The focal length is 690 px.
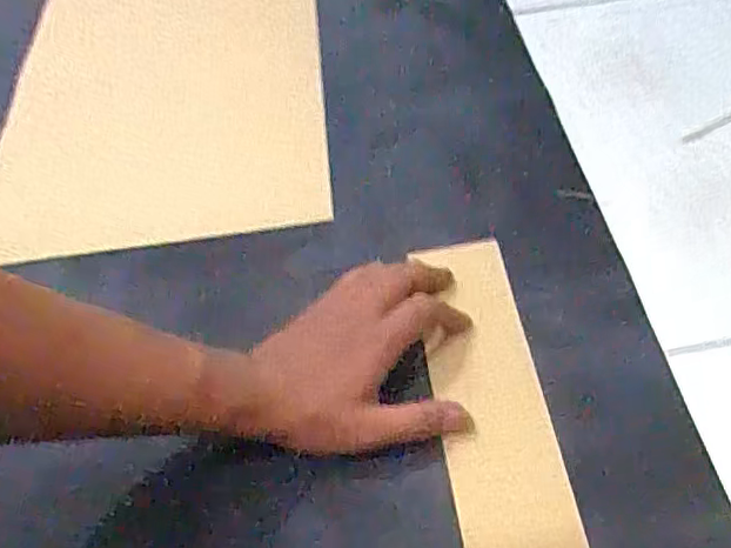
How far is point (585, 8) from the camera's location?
2.188 feet

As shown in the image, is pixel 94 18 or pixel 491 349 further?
pixel 491 349

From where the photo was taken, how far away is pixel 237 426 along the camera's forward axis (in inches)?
14.70

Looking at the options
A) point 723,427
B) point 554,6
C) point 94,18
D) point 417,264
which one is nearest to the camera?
point 94,18

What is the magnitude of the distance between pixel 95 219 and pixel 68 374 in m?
0.19

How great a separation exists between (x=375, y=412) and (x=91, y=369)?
5.94 inches

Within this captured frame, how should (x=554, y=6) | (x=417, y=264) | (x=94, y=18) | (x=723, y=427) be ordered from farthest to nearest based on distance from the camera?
(x=554, y=6) → (x=417, y=264) → (x=723, y=427) → (x=94, y=18)

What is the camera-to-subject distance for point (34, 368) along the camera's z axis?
0.34 meters

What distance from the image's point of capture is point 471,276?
47.8 cm

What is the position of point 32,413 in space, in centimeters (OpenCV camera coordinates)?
(-15.7, 6.6, 33.8)

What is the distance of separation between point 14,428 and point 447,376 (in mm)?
237

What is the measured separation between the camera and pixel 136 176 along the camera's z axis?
0.48 metres

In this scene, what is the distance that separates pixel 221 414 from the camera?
373mm

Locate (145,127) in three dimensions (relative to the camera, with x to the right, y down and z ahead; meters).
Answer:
(-0.134, -0.089, 0.437)

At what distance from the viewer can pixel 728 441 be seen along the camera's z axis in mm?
402

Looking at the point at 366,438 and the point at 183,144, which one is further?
the point at 183,144

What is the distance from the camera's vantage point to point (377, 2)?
0.37m

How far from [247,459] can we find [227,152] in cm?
19.6

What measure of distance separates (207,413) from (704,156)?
42.7 centimetres

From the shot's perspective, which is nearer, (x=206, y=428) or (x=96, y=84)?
(x=206, y=428)

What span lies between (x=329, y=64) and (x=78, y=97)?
151 millimetres

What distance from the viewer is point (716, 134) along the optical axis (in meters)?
0.54

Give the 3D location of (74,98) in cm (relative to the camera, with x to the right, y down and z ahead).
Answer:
(-16.8, -10.2, 42.0)
